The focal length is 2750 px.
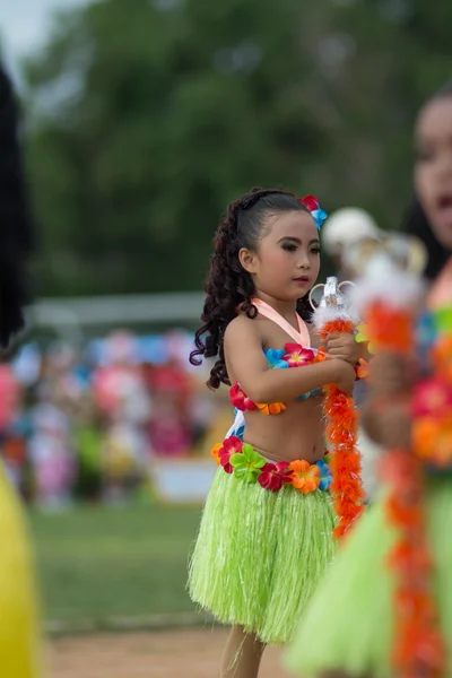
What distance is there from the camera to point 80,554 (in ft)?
72.3

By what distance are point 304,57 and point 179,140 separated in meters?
6.12

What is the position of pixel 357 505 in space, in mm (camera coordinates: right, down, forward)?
(416, 526, 8687)

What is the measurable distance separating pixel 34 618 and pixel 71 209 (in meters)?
71.7

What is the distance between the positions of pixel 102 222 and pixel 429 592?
7233 centimetres

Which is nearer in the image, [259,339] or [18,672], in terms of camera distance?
[18,672]

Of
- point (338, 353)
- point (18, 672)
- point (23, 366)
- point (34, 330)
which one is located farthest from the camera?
point (34, 330)

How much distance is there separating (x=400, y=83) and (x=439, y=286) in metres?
68.9

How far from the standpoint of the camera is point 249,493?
358 inches

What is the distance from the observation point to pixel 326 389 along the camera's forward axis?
28.8ft

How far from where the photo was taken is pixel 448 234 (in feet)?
19.3

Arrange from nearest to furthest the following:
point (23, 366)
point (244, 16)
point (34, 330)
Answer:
point (23, 366) < point (34, 330) < point (244, 16)

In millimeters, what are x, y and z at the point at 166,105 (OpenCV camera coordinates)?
(-1668, -6560, 77312)

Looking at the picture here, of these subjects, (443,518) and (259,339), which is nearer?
(443,518)

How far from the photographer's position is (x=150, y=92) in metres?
77.3

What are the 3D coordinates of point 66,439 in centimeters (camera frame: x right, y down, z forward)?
(-193, 121, 3319)

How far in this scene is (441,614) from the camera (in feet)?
17.0

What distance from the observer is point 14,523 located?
17.4 feet

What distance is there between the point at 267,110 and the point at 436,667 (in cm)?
6937

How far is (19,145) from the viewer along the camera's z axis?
5.53m

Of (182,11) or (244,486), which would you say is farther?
(182,11)

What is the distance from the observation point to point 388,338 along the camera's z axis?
536 cm

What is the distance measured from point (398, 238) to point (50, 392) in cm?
2890
